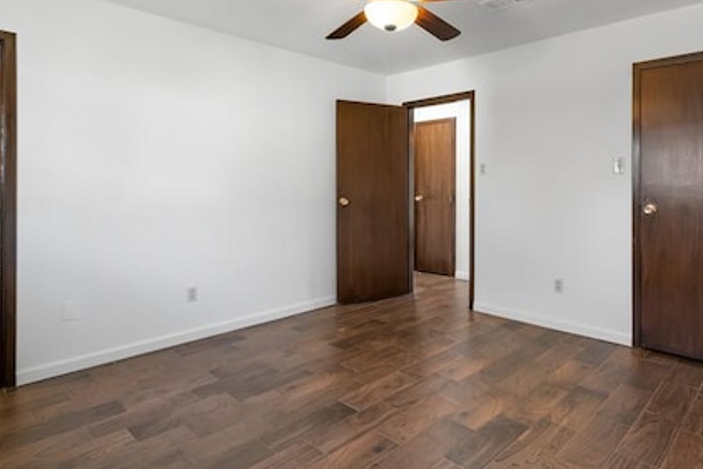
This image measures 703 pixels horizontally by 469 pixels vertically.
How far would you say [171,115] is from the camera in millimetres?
3448

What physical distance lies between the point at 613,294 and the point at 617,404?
1.12 m

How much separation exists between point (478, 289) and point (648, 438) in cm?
221

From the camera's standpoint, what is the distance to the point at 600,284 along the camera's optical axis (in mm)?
3397

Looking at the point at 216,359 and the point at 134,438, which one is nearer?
the point at 134,438

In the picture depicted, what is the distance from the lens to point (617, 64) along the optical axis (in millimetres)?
3145

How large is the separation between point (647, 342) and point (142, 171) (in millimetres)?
3831

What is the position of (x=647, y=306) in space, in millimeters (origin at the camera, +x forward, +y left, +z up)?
(3152, -2146, -518)

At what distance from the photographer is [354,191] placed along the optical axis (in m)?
4.58

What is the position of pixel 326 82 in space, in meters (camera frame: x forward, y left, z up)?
(4.41, 0.23, 1.51)

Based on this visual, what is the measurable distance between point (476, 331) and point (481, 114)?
195cm

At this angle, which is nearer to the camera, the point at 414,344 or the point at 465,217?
the point at 414,344

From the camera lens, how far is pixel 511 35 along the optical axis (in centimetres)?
348

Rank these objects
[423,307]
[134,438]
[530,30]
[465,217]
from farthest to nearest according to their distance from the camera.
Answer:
[465,217] > [423,307] > [530,30] > [134,438]

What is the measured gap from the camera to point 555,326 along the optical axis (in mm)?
3701

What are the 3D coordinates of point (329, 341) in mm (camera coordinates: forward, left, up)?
(3595, 146, -805)

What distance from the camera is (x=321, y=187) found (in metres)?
4.48

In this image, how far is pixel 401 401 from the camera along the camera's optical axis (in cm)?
259

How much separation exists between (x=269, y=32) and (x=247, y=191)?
132 centimetres

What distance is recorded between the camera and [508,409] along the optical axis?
96.6 inches

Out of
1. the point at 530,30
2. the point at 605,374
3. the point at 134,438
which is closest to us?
the point at 134,438

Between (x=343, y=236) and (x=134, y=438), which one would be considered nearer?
(x=134, y=438)

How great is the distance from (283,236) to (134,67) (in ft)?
5.85
